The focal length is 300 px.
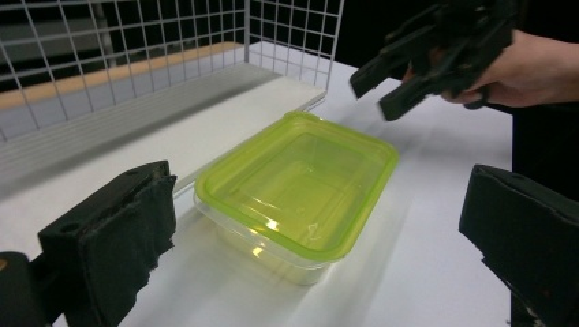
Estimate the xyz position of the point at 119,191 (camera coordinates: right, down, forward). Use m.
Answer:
(-0.040, 0.007, 0.070)

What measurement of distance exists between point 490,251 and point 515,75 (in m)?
0.262

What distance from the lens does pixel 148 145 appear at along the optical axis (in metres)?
0.285

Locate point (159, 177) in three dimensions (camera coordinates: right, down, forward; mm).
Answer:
(-36, 4, 81)

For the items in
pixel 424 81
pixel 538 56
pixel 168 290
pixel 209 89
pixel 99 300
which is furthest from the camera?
pixel 209 89

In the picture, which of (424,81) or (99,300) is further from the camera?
(424,81)

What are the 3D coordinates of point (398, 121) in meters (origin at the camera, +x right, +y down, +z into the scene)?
(0.153, -0.059, 0.418)

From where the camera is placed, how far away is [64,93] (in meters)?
0.345

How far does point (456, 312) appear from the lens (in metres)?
0.196

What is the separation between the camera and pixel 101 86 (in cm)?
37.0

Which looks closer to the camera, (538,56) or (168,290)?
(168,290)

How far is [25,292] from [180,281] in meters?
0.159

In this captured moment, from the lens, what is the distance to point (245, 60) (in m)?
0.501

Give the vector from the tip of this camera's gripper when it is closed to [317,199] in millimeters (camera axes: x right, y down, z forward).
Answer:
(16, 25, 156)

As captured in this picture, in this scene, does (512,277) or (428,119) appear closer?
(512,277)

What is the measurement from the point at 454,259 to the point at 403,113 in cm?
12.2

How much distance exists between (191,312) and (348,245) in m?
0.103

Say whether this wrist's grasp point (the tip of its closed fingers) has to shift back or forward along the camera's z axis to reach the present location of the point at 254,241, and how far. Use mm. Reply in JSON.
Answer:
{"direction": "forward", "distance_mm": 73}

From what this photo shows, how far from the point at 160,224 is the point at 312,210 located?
0.615 feet

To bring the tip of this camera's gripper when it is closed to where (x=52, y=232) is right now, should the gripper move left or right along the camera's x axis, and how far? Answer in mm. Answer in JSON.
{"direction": "left", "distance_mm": 54}

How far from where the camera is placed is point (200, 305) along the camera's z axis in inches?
7.15

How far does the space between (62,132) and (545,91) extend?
0.475 metres

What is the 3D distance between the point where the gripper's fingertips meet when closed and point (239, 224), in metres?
0.089

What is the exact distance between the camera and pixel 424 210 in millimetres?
274

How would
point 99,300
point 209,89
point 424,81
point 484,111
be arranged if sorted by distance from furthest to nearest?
1. point 484,111
2. point 209,89
3. point 424,81
4. point 99,300

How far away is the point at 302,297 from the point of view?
193 mm

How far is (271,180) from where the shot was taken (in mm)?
280
